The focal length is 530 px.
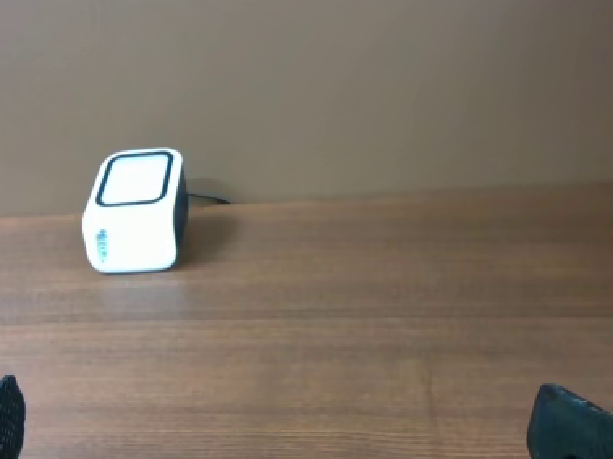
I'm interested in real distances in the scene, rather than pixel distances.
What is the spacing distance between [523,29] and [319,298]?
35.4 cm

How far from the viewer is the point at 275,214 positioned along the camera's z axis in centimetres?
61.3

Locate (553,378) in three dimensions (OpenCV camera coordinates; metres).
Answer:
(0.163, 0.099, 0.358)

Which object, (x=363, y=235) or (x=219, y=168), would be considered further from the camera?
(x=219, y=168)

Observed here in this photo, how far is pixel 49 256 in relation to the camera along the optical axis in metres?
0.557

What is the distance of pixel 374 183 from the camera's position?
2.081 feet

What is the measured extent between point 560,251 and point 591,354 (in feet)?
0.482

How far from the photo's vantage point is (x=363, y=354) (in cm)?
39.1

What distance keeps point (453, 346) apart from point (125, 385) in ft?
0.789

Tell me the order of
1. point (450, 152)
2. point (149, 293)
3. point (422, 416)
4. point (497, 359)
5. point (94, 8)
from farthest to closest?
point (450, 152) > point (94, 8) > point (149, 293) > point (497, 359) > point (422, 416)

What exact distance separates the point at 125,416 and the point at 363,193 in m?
0.388

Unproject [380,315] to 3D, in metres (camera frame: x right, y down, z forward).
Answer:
(0.059, 0.070, 0.429)

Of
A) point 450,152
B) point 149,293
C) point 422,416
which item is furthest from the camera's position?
point 450,152

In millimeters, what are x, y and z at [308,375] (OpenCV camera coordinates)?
(1, 103, 375)

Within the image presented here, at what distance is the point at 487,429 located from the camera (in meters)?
0.324

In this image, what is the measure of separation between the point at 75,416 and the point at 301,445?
0.156m

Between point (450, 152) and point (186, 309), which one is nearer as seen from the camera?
point (186, 309)

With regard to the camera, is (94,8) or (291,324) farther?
(94,8)

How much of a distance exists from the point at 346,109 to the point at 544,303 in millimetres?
291

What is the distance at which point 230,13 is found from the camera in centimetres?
54.5

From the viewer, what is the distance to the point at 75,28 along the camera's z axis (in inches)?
21.80

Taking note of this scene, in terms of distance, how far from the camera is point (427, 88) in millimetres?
580

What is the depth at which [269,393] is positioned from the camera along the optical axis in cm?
36.0
